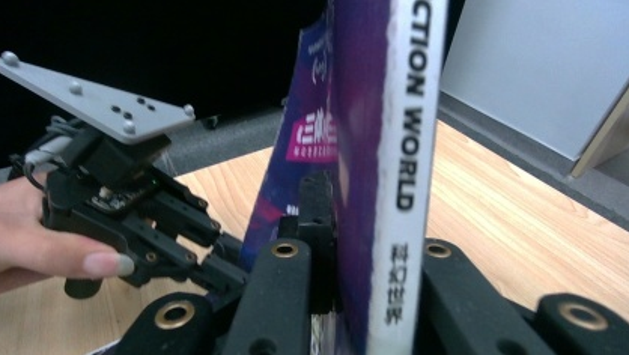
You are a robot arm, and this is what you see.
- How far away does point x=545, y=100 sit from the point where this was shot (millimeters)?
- About 1311 mm.
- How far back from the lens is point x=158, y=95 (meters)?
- About 1.25 m.
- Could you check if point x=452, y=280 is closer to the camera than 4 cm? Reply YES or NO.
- NO.
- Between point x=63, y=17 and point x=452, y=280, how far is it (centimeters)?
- About 125 cm.
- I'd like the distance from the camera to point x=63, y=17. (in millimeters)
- About 938 mm.
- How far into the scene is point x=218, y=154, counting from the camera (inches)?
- About 58 in.
